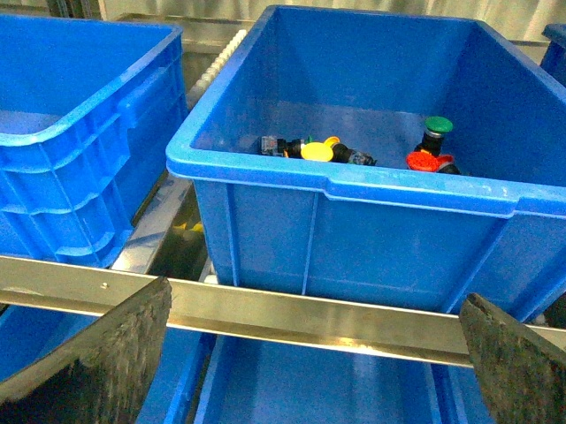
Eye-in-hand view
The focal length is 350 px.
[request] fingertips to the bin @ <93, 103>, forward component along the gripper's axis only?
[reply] 9.7 inches
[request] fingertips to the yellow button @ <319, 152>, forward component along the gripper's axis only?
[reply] 15.2 inches
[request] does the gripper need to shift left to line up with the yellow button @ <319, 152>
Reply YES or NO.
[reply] NO
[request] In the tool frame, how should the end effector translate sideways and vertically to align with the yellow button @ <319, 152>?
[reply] 1.7 inches right, 3.8 inches down
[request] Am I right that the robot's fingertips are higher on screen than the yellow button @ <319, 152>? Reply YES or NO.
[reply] NO
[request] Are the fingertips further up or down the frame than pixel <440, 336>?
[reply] Up
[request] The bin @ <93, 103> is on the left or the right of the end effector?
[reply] Left
